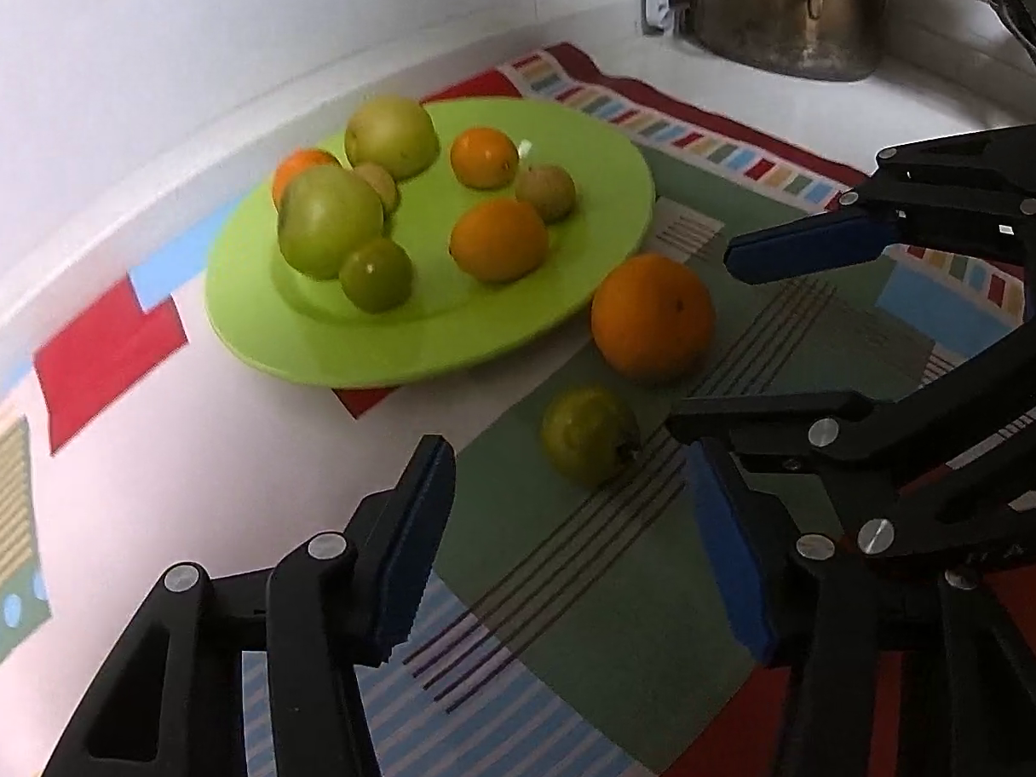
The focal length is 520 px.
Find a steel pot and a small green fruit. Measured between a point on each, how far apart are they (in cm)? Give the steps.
Steel pot: at (790, 3), depth ≈ 33.8 cm
Small green fruit: at (589, 435), depth ≈ 14.0 cm
Gap across the image ≈ 32.7 cm
Depth gap = 33.8 - 14.0 = 19.8 cm
Total distance = √(gap across the image² + depth gap²) = √(32.7² + 19.8²) = 38.2 cm
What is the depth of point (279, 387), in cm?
18.4
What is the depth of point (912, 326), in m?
0.187
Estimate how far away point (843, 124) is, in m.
0.323
